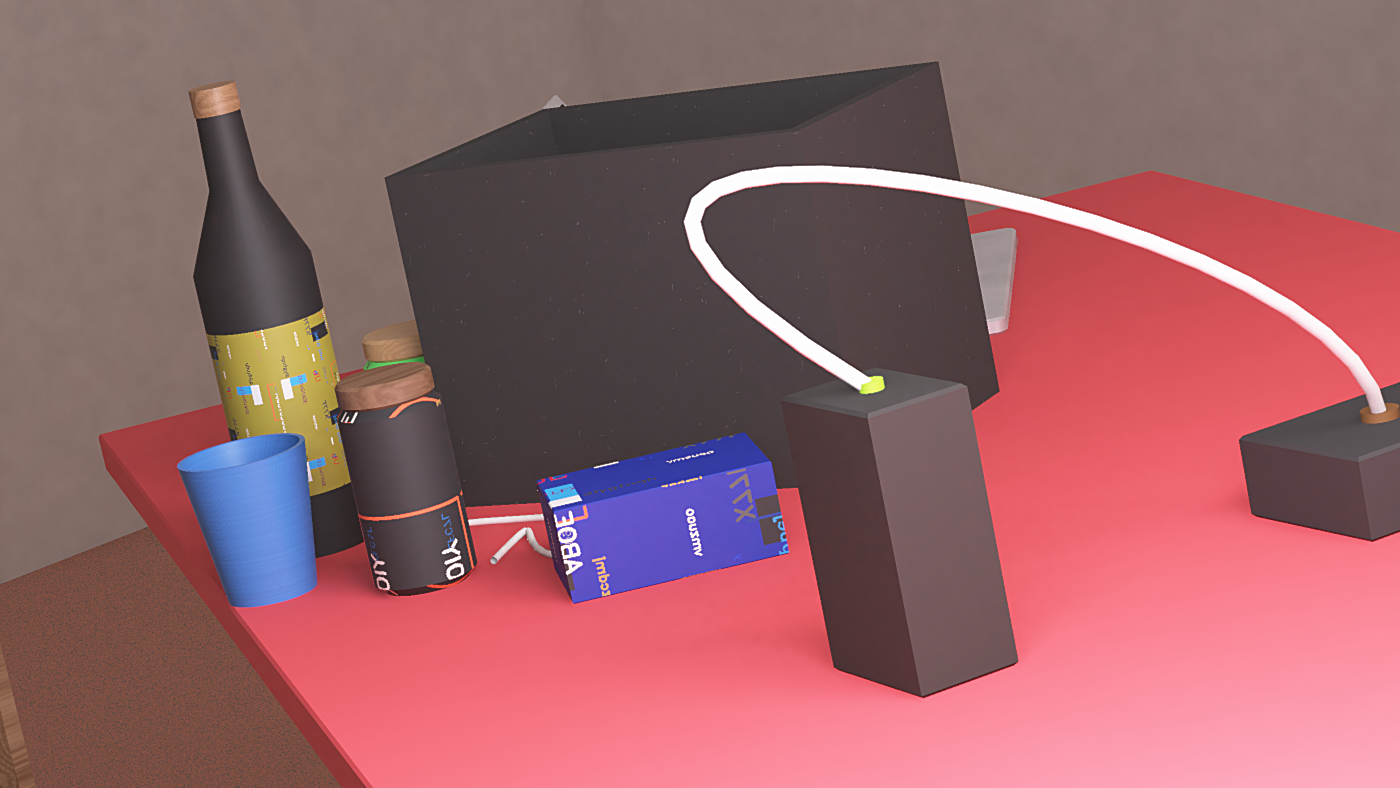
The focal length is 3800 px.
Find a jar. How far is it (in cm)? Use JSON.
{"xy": [404, 479], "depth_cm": 223.5}
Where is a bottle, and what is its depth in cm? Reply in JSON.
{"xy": [267, 318], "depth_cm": 236.4}
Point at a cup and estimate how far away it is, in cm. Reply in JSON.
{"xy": [255, 516], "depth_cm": 228.5}
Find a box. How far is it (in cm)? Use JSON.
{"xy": [662, 517], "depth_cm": 216.4}
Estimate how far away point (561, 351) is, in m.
2.381
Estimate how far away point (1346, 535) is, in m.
1.990
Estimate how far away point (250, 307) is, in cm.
236.1
